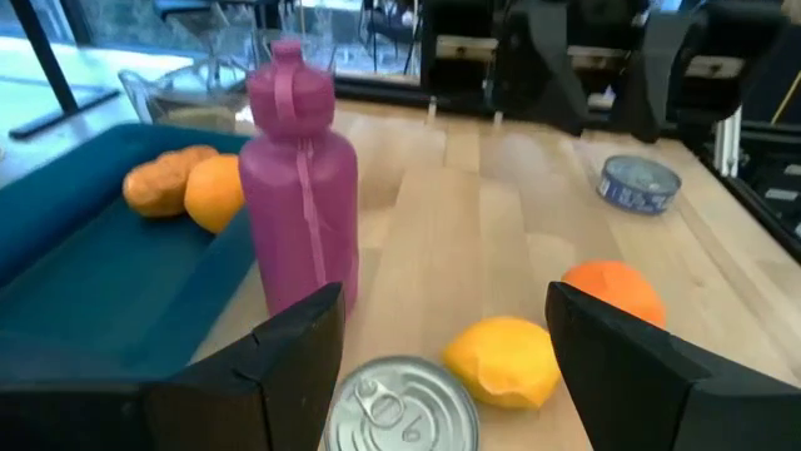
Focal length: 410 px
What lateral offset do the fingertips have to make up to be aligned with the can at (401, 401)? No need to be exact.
12 millimeters left
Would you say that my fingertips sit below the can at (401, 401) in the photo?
no
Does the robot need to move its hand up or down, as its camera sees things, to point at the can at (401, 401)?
down
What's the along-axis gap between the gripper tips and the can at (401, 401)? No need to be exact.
90 millimeters
